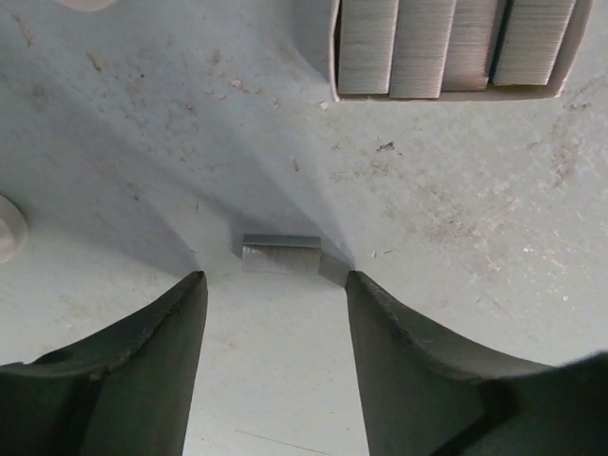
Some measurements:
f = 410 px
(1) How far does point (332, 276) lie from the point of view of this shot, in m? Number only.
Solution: 0.152
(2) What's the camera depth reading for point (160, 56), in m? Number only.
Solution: 0.107
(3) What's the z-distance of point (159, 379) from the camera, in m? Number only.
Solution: 0.087
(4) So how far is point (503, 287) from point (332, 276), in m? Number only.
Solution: 0.065
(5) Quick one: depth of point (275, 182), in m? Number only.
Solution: 0.129
